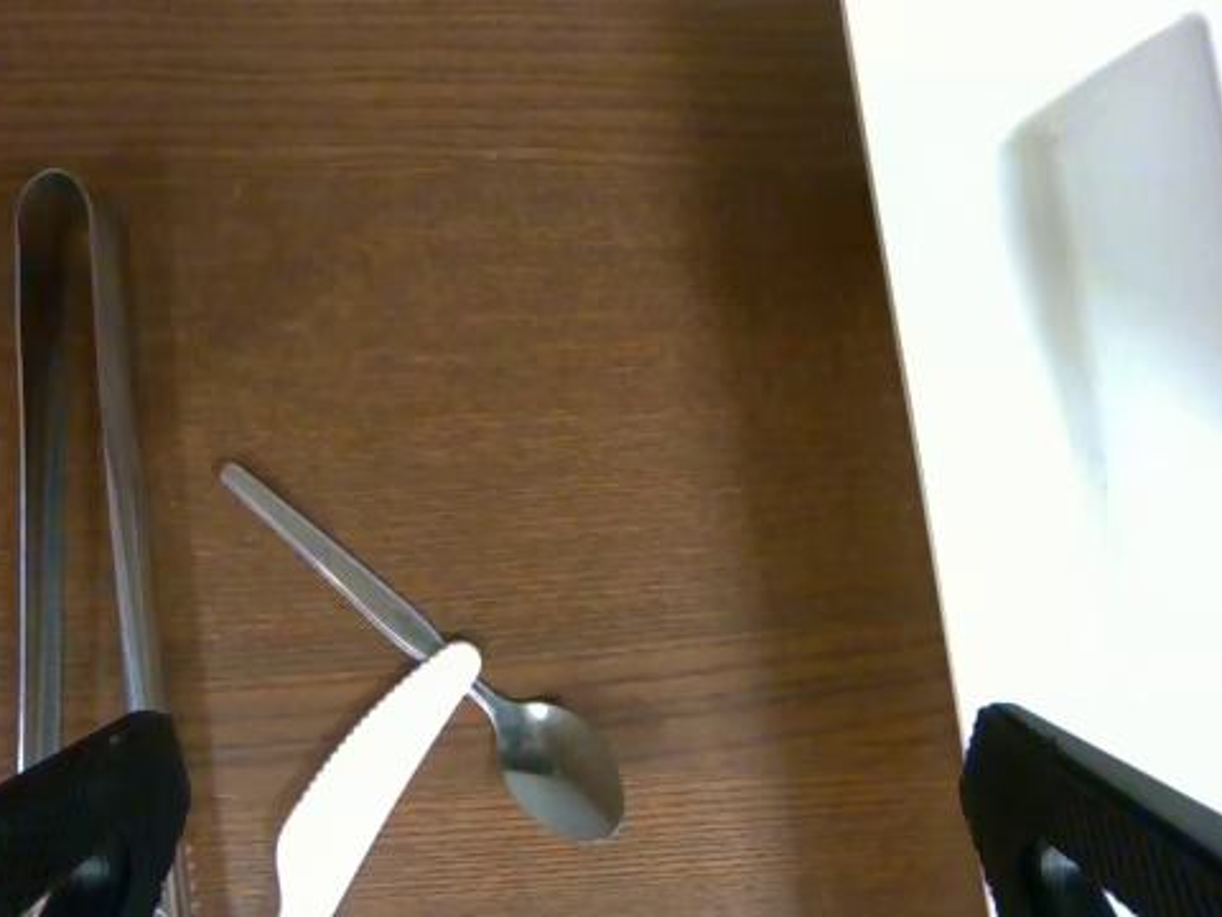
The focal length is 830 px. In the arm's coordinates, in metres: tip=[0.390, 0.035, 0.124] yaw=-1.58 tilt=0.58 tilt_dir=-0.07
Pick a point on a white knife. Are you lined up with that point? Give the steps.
White knife: pixel (350, 801)
Going straight down, the gripper lands at: (559, 641)
Offset right in the image ≈ -0.056 m
Offset up in the image ≈ -0.042 m
Image right, in the arm's axes = (cos(yaw), sin(yaw)) = (cos(-1.58), sin(-1.58)) = (-0.009, -1.000)
Image up, in the arm's axes = (-sin(yaw), cos(yaw)) = (1.000, -0.009)
Move = offset right × image right + offset up × image up = -0.056 × (-0.009, -1.000) + (-0.042) × (1.000, -0.009) = (-0.041, 0.056) m
Goal = tip + move = (0.390, 0.035) + (-0.041, 0.056) = (0.349, 0.091) m
Distance to move = √((-0.041)² + 0.056²) = 0.069 m
Lined up (within 0.02 m)? 0.069 ≥ 0.02, so no
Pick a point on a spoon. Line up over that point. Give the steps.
Spoon: pixel (563, 780)
Going straight down, the gripper lands at: (559, 641)
Offset right in the image ≈ 0.001 m
Offset up in the image ≈ -0.034 m
Image right, in the arm's axes = (cos(yaw), sin(yaw)) = (cos(-1.58), sin(-1.58)) = (-0.009, -1.000)
Image up, in the arm's axes = (-sin(yaw), cos(yaw)) = (1.000, -0.009)
Move = offset right × image right + offset up × image up = 0.001 × (-0.009, -1.000) + (-0.034) × (1.000, -0.009) = (-0.034, -0.001) m
Goal = tip + move = (0.390, 0.035) + (-0.034, -0.001) = (0.356, 0.034) m
Distance to move = √((-0.034)² + (-0.001)²) = 0.034 m
Lined up before moving (within 0.02 m)? 0.034 ≥ 0.02, so no
